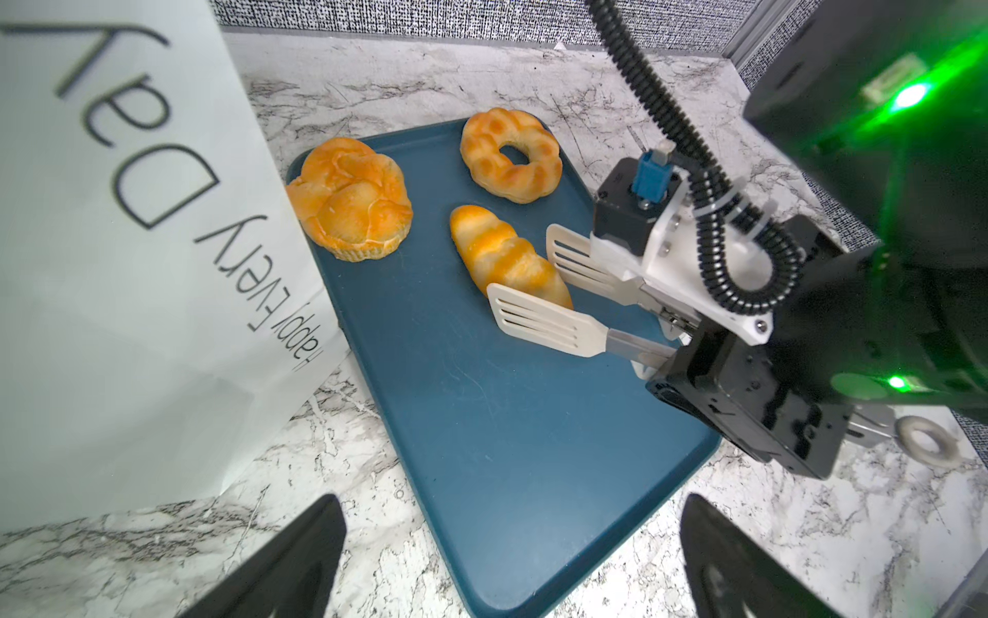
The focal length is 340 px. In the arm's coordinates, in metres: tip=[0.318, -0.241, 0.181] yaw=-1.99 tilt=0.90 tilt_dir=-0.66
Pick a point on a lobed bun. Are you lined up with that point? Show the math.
Lobed bun: pixel (350, 202)
Where the gripper would land if lowered straight down: (436, 489)
Error right in the image ≈ -0.080 m
Error up in the image ≈ 0.175 m
Image right, in the arm's axes = (cos(yaw), sin(yaw)) = (cos(-1.99), sin(-1.99)) = (-0.407, -0.913)
Image up, in the arm's axes = (-sin(yaw), cos(yaw)) = (0.913, -0.407)
Move = error right * image right + error up * image up = -0.080 * (-0.407, -0.913) + 0.175 * (0.913, -0.407) = (0.192, 0.002) m
Target = tip + move = (0.318, -0.241) + (0.192, 0.002) = (0.510, -0.239) m
Length of the move = sqrt(0.192^2 + 0.002^2) = 0.192 m
Lined up (within 0.02 m)? 0.192 >= 0.02, so no
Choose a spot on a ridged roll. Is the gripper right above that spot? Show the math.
Ridged roll: pixel (503, 256)
Where the gripper would land if lowered straight down: (436, 489)
Error right in the image ≈ 0.035 m
Error up in the image ≈ 0.159 m
Image right, in the arm's axes = (cos(yaw), sin(yaw)) = (cos(-1.99), sin(-1.99)) = (-0.407, -0.913)
Image up, in the arm's axes = (-sin(yaw), cos(yaw)) = (0.913, -0.407)
Move = error right * image right + error up * image up = 0.035 * (-0.407, -0.913) + 0.159 * (0.913, -0.407) = (0.131, -0.097) m
Target = tip + move = (0.318, -0.241) + (0.131, -0.097) = (0.449, -0.338) m
Length of the move = sqrt(0.131^2 + (-0.097)^2) = 0.163 m
Lined up (within 0.02 m)? 0.163 >= 0.02, so no
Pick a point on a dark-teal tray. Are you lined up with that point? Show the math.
Dark-teal tray: pixel (480, 427)
Where the gripper would land if lowered straight down: (436, 489)
Error right in the image ≈ 0.030 m
Error up in the image ≈ 0.039 m
Image right, in the arm's axes = (cos(yaw), sin(yaw)) = (cos(-1.99), sin(-1.99)) = (-0.407, -0.913)
Image up, in the arm's axes = (-sin(yaw), cos(yaw)) = (0.913, -0.407)
Move = error right * image right + error up * image up = 0.030 * (-0.407, -0.913) + 0.039 * (0.913, -0.407) = (0.023, -0.043) m
Target = tip + move = (0.318, -0.241) + (0.023, -0.043) = (0.341, -0.284) m
Length of the move = sqrt(0.023^2 + (-0.043)^2) = 0.049 m
Lined up (within 0.02 m)? 0.049 >= 0.02, so no
